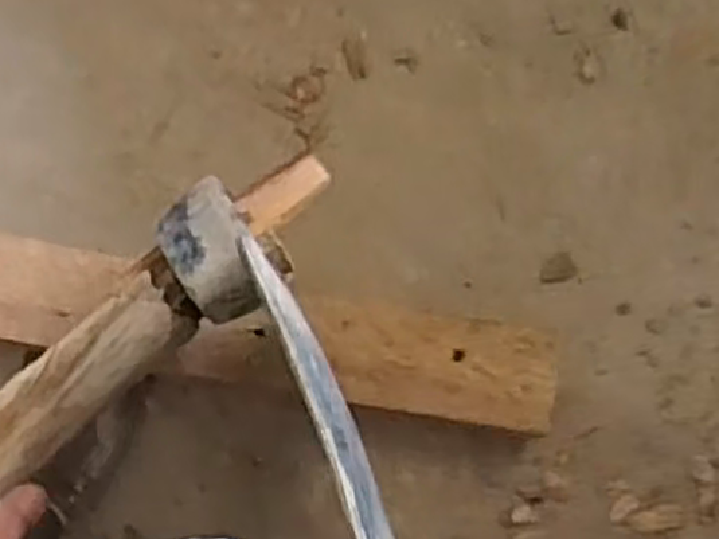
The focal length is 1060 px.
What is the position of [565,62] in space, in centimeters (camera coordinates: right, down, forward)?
(12.4, -12.7, 68.1)

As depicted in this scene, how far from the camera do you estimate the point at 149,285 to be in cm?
49.8

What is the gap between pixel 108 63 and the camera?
2.107 feet

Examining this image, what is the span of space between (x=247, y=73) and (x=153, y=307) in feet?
0.689

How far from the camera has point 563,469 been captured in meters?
0.638

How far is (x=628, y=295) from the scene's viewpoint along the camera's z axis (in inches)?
26.17

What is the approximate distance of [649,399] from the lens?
65.7 centimetres

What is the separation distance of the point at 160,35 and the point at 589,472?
369 millimetres

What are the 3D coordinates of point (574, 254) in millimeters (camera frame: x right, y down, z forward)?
(129, -8, 666)

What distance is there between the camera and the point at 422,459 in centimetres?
63.0

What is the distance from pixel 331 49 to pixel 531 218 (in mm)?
161

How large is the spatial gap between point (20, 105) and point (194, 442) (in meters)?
0.231

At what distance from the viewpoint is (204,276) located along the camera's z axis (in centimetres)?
48.8

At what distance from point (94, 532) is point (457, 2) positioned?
1.288 ft

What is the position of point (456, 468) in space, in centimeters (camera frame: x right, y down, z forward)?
(5.6, 11.8, 63.1)

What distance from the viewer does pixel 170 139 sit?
635mm

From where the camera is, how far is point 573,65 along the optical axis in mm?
682

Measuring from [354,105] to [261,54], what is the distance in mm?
65
